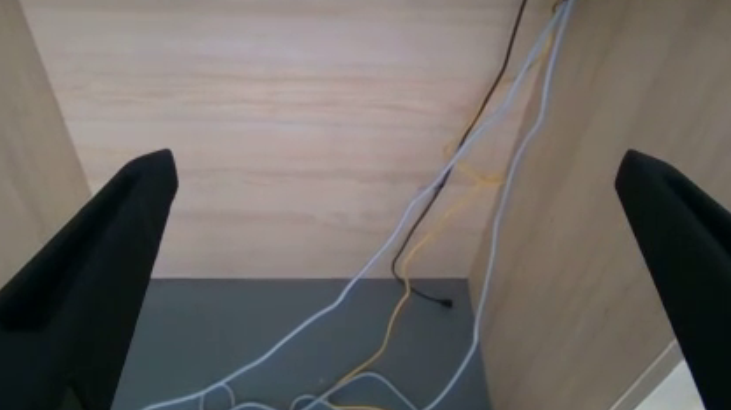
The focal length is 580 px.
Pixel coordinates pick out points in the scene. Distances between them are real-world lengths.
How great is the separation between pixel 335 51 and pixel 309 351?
57.4 centimetres

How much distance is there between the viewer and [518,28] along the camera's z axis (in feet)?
2.561

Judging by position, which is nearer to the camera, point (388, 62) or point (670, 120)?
point (670, 120)

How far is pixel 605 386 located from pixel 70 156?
2.672 feet

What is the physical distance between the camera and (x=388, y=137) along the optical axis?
3.046 feet

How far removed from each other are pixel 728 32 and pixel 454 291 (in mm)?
781

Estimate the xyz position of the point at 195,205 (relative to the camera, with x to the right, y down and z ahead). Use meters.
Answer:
(-0.305, 0.004, 1.024)

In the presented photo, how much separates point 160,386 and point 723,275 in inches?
42.70

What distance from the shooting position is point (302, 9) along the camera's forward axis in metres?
0.764

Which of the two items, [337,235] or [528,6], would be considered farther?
[337,235]

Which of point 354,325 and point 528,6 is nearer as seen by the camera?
point 528,6

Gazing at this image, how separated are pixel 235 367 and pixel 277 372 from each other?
79 millimetres

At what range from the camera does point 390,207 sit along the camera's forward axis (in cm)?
104.4

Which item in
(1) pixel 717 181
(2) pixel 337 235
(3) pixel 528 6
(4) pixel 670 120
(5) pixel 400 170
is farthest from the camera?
(2) pixel 337 235

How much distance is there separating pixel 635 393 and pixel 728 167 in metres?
0.270

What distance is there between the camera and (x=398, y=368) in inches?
42.71

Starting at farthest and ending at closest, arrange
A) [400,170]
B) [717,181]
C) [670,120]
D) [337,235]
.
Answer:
[337,235], [400,170], [670,120], [717,181]

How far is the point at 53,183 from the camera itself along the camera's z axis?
83.2 cm

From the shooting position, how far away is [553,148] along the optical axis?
808 mm

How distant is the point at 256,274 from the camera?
1.178 metres

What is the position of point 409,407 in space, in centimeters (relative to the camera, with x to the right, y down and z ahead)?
(7.7, 36.6, 104.3)

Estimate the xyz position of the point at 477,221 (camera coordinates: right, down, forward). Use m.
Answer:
(0.207, 0.034, 1.076)

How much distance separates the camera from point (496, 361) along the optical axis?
1.037 m
